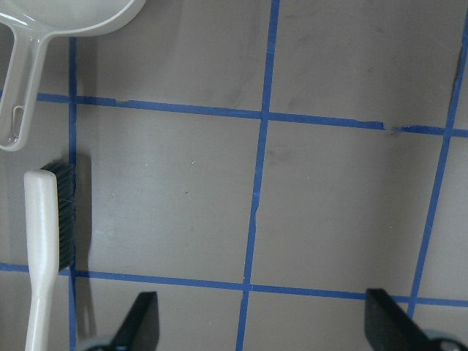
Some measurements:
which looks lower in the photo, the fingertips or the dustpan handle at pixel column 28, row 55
the fingertips
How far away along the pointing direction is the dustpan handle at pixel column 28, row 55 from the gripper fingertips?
approx. 20.2 centimetres
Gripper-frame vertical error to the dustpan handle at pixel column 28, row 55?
up: 16.2 centimetres
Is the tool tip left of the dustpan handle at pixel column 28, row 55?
no
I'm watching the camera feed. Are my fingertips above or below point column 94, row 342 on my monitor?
above
